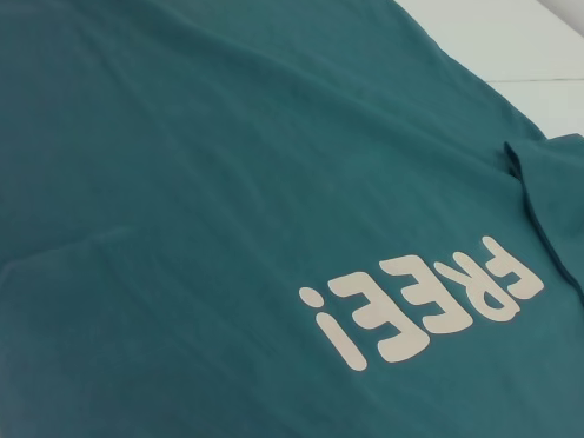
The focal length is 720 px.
<question>In the actual world, point (x=152, y=371) is how far from point (x=126, y=310)? Measure in cm.</question>
<answer>3.0 centimeters</answer>
<question>If you stretched a string from point (x=515, y=420) straight to point (x=4, y=168), how long would it be? Measure in cm.</question>
<answer>25.9 centimeters</answer>
<question>Quick check: how far is point (x=386, y=366) from point (x=438, y=40)? Measure in cm.</question>
<answer>42.7 centimeters</answer>
